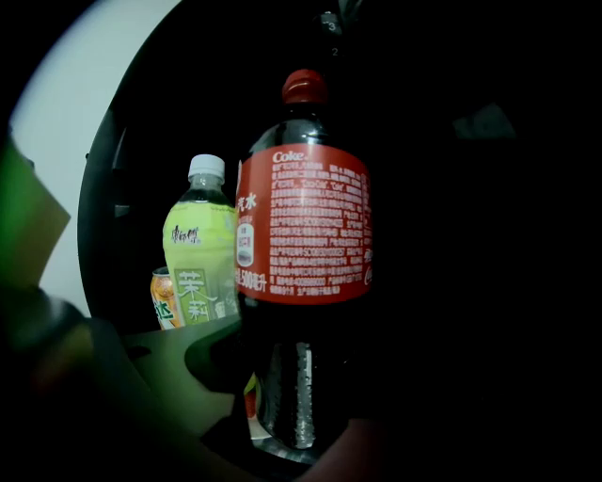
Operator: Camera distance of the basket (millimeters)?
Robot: I don't see any basket in this image.
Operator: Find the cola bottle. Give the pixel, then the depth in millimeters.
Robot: x=303, y=283, 72 millimeters
